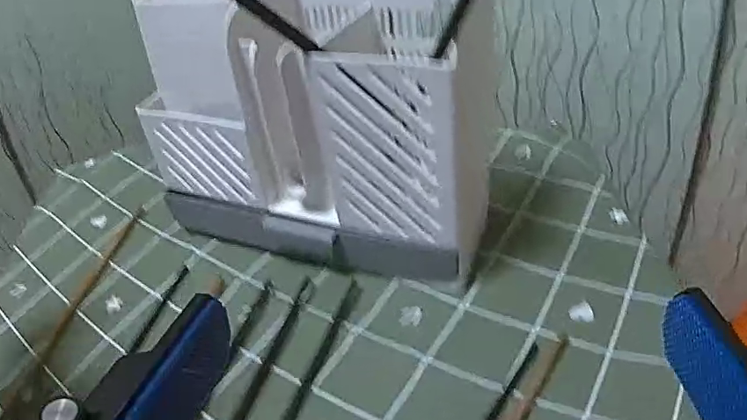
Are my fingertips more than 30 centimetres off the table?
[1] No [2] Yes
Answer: [1]
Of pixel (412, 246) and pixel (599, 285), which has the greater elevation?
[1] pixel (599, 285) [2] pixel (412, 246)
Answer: [2]
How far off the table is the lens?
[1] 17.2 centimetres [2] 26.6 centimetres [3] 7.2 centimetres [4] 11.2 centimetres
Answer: [2]
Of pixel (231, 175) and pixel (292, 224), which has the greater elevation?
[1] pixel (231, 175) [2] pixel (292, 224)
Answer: [1]
